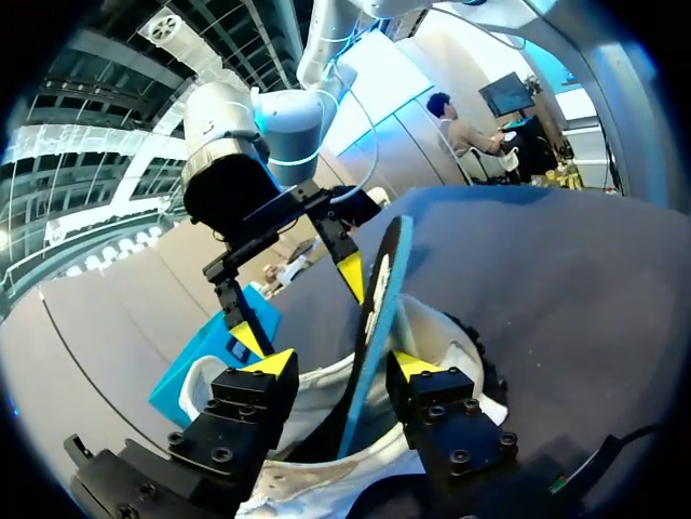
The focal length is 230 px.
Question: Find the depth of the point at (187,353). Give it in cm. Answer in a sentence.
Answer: From the lens, the point at (187,353) is about 55.7 centimetres away.

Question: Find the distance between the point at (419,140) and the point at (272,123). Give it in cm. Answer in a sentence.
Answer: In the real scene, the point at (419,140) and the point at (272,123) are separated by 194.6 centimetres, point to point.

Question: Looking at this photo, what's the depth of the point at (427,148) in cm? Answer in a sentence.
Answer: Seen from the camera, the point at (427,148) lies at a depth of 180.2 centimetres.

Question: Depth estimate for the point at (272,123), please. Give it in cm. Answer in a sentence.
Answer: The image puts the point at (272,123) at a depth of 26.4 centimetres.

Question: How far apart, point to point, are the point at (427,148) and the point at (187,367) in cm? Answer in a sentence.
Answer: The vector from the point at (427,148) to the point at (187,367) has a length of 220.8 centimetres.

